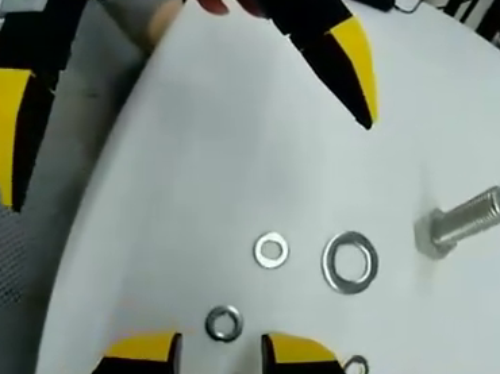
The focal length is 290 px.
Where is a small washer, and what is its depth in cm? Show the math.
Location: (272, 238)
Edge pixels: (271, 232), (271, 268)
Size in pixels = 268 - 232 = 36 px
True size ≈ 1.9 cm
Distance from the camera = focal length * true size / size in pixels = 290 * 1.9 / 36 = 15.3 cm
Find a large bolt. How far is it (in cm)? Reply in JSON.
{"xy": [443, 230], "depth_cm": 12.4}
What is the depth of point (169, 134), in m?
0.175
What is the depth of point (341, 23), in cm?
9.0
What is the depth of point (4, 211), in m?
0.142
